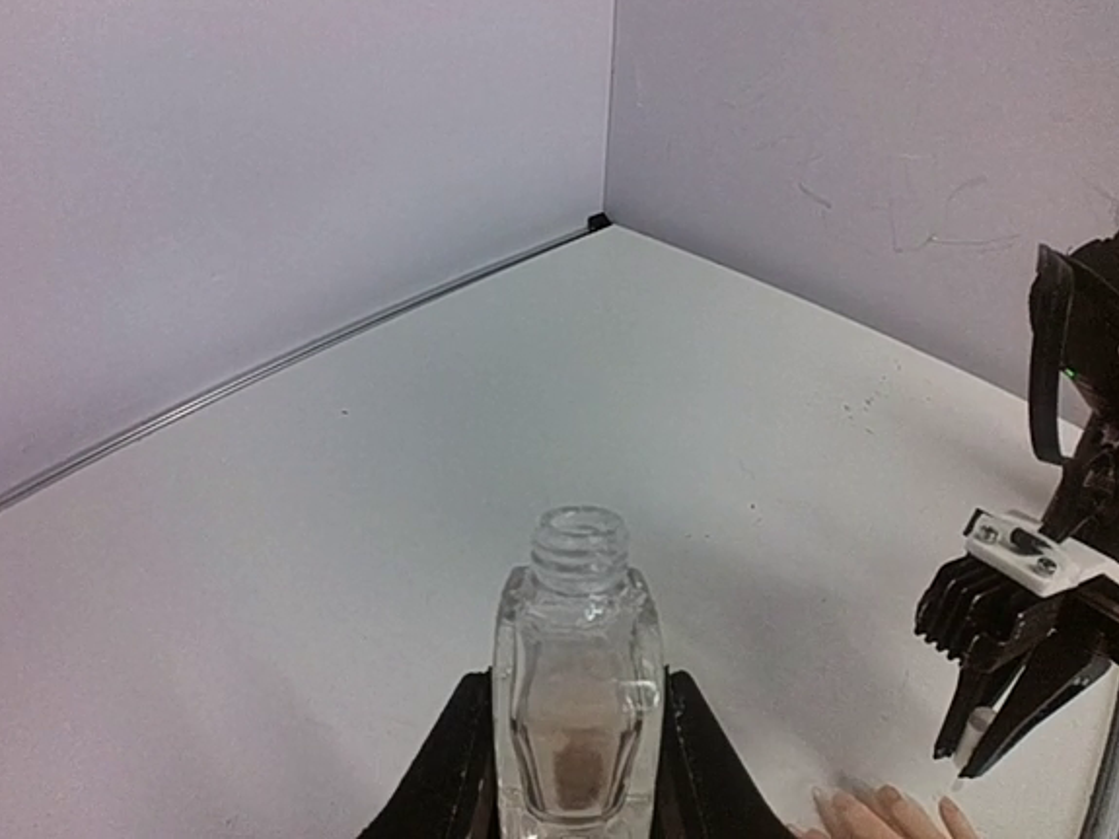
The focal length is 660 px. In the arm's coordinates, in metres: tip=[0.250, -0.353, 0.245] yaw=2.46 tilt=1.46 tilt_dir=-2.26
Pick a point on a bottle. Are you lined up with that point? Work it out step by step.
Bottle: at (580, 655)
Spot straight below the gripper: (585, 695)
Offset right in the picture ~ -0.001 m
Offset up in the picture ~ -0.001 m
Picture right, in the arm's axes = (cos(yaw), sin(yaw)) = (cos(2.46), sin(2.46)) = (-0.777, 0.630)
Picture up, in the arm's axes = (-sin(yaw), cos(yaw)) = (-0.630, -0.777)
Move = offset right * picture right + offset up * picture up = -0.001 * (-0.777, 0.630) + (-0.001) * (-0.630, -0.777) = (0.001, 0.000) m
New position = tip + move = (0.250, -0.353) + (0.001, 0.000) = (0.251, -0.353) m
Distance to move = sqrt(0.001**2 + 0.000**2) = 0.001 m
Lined up (within 0.02 m)? 0.001 < 0.02, so yes
